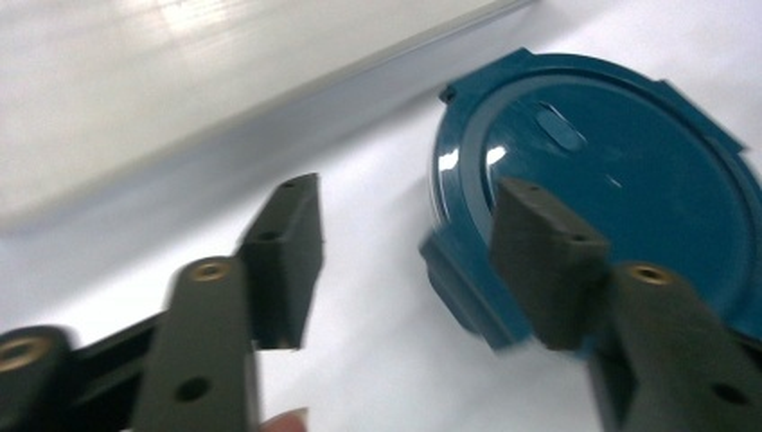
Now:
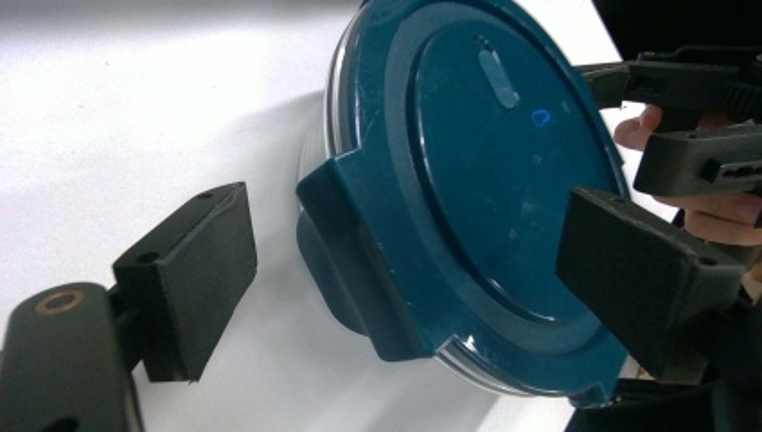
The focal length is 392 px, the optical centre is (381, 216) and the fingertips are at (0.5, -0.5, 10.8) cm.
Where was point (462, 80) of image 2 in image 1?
[524, 143]
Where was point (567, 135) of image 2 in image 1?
[652, 151]
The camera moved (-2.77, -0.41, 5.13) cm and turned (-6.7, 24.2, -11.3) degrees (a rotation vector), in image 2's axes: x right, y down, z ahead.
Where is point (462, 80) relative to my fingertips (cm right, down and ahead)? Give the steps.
Match in image 1: (524, 143)
Lens distortion: small
Without the rotation = (524, 143) rotated by (6.7, -24.2, 11.3) degrees = (370, 113)
Parallax in x = 370 - 462 = -92 px
Pixels from centre = 370 - 381 = -11 px
Depth = (focal length × move right - pixels from centre × move ahead) / parallax = (392 × (-2.77) - (-11) × 5.13) / (-92) = (-1085.84 - (-56.43)) / (-92) = -1029.41 / (-92) = 11.2 cm
Right of the camera = (x - centre x) × depth / focal length = (462 - 381) × 11.2 / 392 = 2.3 cm
Down from the camera = (y - centre y) × depth / focal length = (80 - 216) × 11.2 / 392 = -3.9 cm
Offset = (right, down, depth) - fingertips = (2.3, -3.9, 11.2) - (0.5, -0.5, 10.8) = (1.8, -3.4, 0.4) cm
If I closed now, would that point be between the fingertips? no
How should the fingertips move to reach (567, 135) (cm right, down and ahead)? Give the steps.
Match in image 1: (652, 151)
Lens distortion: small
Without the rotation = (652, 151) rotated by (6.7, -24.2, 11.3) degrees = (467, 150)
Parallax in x = 467 - 567 = -100 px
Pixels from centre = 467 - 381 = 86 px
Depth = (focal length × move right - pixels from centre × move ahead) / parallax = (392 × (-2.77) - 86 × 5.13) / (-100) = (-1085.84 - 441.18) / (-100) = -1527.02 / (-100) = 15.3 cm
Right of the camera = (x - centre x) × depth / focal length = (567 - 381) × 15.3 / 392 = 7.3 cm
Down from the camera = (y - centre y) × depth / focal length = (135 - 216) × 15.3 / 392 = -3.2 cm
Offset = (right, down, depth) - fingertips = (7.3, -3.2, 15.3) - (0.5, -0.5, 10.8) = (6.8, -2.7, 4.5) cm
If I closed now, would that point be between the fingertips? no
